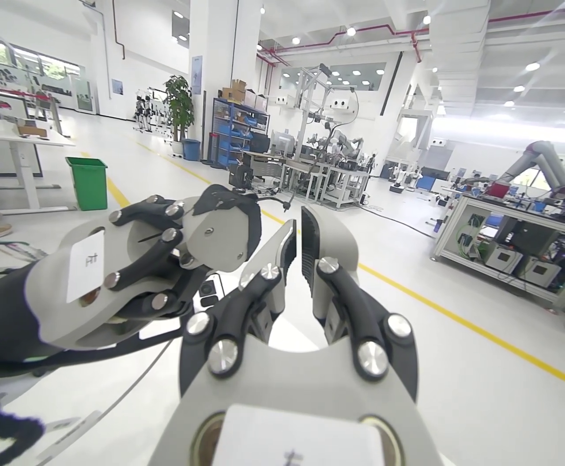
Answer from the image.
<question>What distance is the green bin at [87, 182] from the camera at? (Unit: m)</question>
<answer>That's 1.829 m.</answer>
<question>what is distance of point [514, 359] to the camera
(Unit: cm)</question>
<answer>Close to 140.5 cm.</answer>
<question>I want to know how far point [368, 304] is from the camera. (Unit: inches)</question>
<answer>That's 2.9 in.</answer>
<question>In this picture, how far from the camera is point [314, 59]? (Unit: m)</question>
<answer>Roughly 6.517 m from the viewpoint.</answer>
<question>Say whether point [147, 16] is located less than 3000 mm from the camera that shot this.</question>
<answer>No</answer>
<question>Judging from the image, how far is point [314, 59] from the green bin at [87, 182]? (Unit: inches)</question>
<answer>~285.2 in</answer>
